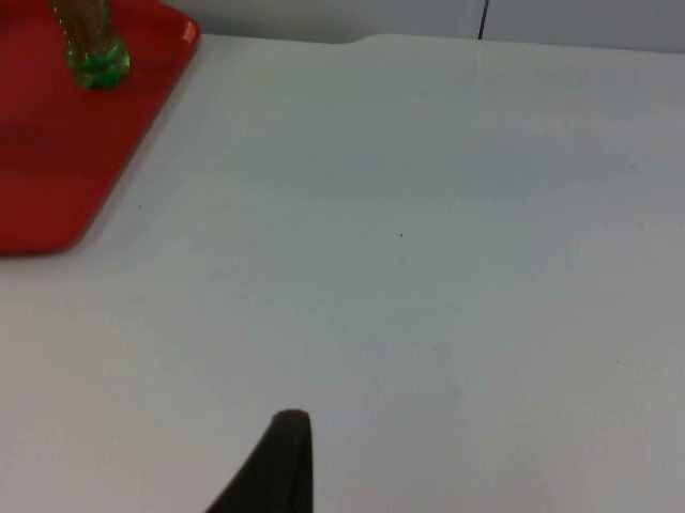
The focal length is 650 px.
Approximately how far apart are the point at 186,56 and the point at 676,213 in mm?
494

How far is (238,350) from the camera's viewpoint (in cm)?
45.8

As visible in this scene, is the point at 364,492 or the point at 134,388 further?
the point at 134,388

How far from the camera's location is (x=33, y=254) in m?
0.51

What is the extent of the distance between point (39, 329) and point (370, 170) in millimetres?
299

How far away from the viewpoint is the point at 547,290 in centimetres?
49.8

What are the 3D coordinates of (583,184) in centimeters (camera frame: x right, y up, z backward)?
(21.3, 8.0, -57.8)

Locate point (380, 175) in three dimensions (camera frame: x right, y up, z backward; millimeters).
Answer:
(35, 89, -581)

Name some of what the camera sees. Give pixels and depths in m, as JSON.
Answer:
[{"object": "tray", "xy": [65, 160], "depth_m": 0.580}]

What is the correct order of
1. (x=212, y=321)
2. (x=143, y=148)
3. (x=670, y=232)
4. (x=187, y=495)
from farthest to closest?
(x=143, y=148)
(x=670, y=232)
(x=212, y=321)
(x=187, y=495)

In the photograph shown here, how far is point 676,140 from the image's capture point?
0.62m

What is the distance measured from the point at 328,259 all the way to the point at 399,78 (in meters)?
0.26

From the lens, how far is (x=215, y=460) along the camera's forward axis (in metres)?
0.41

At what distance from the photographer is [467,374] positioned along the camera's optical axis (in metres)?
0.45

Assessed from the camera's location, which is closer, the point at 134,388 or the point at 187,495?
the point at 187,495

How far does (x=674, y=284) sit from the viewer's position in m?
0.51

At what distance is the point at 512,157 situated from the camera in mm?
599

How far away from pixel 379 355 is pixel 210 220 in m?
0.19
